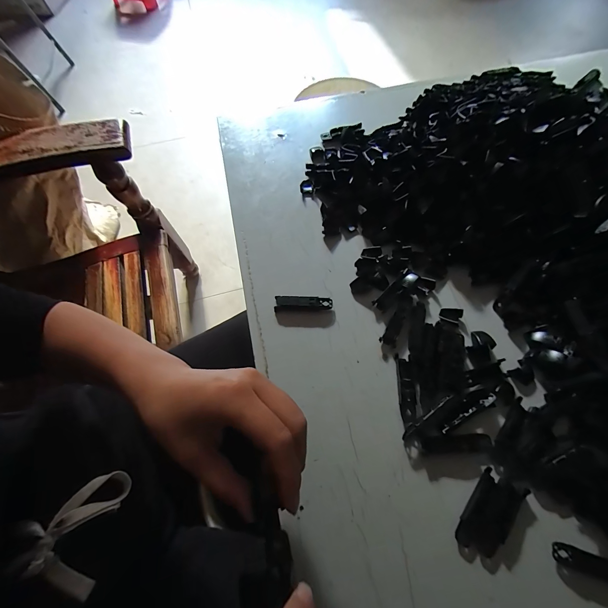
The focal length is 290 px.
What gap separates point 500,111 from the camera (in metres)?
0.34

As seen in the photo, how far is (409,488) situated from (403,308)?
17.2 cm

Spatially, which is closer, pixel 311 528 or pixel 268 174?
pixel 311 528

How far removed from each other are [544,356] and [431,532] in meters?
0.20

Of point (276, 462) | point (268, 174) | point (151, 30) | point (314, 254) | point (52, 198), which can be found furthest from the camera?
point (151, 30)

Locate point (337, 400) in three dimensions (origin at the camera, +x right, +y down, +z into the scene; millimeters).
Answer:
(34, 97, 291)

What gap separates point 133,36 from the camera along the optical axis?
2.00 metres

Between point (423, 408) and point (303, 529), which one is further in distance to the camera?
point (423, 408)

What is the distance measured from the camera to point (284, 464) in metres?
0.16

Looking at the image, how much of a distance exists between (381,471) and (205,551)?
282mm

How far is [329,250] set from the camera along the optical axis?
36.3 centimetres

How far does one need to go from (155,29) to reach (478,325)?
274.5cm

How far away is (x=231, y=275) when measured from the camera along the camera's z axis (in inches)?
39.92

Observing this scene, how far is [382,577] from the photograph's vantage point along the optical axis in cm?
23.5

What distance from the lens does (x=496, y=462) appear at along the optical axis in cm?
26.5

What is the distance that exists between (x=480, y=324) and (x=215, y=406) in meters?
0.29

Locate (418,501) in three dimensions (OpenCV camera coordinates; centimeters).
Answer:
(10.1, 17.4, 25.5)

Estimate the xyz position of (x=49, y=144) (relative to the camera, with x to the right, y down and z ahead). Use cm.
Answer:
(-44.0, -27.6, 50.1)

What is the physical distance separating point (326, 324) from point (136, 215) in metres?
0.58

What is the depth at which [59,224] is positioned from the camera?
0.76 m

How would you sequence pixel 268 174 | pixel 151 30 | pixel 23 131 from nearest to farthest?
pixel 268 174, pixel 23 131, pixel 151 30

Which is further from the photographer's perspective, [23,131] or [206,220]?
[206,220]

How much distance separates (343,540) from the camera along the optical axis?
247mm
